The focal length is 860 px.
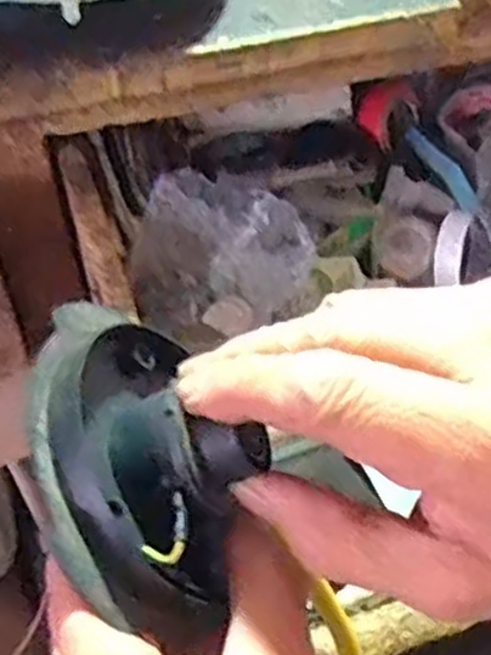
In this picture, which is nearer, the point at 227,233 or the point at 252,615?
the point at 252,615

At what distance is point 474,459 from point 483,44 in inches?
13.58

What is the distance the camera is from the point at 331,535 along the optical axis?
22.3 cm

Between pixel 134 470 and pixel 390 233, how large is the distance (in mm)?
313

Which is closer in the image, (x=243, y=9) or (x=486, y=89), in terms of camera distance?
(x=243, y=9)

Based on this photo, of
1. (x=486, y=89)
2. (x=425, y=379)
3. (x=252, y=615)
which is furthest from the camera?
(x=486, y=89)

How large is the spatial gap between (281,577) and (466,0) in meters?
0.294

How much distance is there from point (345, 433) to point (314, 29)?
0.783ft

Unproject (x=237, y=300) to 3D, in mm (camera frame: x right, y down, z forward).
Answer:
(-4, -14, 457)

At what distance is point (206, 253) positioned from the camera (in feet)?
1.540

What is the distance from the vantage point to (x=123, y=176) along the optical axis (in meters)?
0.493

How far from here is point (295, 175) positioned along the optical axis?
49.3 centimetres

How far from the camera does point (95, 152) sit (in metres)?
0.484

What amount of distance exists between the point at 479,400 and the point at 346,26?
24.3 centimetres

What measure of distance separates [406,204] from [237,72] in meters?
0.165

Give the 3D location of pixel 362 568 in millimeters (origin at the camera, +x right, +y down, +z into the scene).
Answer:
(30, 62, 221)

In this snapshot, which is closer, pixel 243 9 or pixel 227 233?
pixel 243 9

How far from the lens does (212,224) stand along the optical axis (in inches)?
17.90

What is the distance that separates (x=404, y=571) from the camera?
21.9 centimetres

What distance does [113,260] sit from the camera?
0.417 metres

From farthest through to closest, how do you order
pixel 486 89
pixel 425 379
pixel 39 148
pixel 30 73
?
1. pixel 486 89
2. pixel 39 148
3. pixel 30 73
4. pixel 425 379

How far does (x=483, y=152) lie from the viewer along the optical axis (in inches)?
20.14

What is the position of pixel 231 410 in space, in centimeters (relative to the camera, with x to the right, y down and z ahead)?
(-0.4, 2.1, 22.3)
